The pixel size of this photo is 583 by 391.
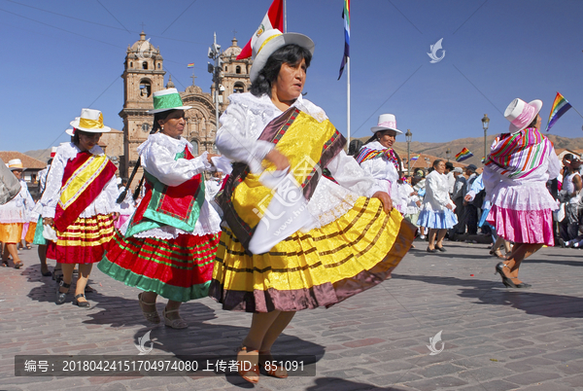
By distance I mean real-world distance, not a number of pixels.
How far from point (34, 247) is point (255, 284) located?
14.4 metres

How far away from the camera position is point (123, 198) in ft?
17.2

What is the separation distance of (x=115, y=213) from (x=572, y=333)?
5.07 metres

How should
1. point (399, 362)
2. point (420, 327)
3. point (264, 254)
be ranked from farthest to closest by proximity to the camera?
point (420, 327) > point (399, 362) > point (264, 254)

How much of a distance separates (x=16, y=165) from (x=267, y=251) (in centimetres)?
1025

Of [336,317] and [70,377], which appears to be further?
[336,317]

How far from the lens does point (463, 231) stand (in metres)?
14.6

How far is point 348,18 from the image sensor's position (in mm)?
12547

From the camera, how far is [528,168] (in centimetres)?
595

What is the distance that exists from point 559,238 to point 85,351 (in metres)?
11.2

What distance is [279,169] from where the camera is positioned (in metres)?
2.69

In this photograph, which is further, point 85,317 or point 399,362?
point 85,317

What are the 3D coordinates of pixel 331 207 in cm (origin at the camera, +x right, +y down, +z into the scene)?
(24, 7, 302)

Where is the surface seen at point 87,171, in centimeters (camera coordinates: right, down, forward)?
(-238, -28, 588)

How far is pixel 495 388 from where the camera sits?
9.19 feet

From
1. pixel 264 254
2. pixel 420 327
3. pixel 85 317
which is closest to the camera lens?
pixel 264 254

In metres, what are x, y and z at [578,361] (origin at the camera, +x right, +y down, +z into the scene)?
(1.85, 1.07, 3.25)

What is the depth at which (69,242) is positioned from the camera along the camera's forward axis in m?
5.72

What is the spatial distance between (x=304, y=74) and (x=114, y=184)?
395 cm

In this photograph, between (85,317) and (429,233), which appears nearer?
(85,317)

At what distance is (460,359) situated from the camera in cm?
330

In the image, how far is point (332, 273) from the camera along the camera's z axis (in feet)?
9.18

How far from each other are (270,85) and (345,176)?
0.75 meters
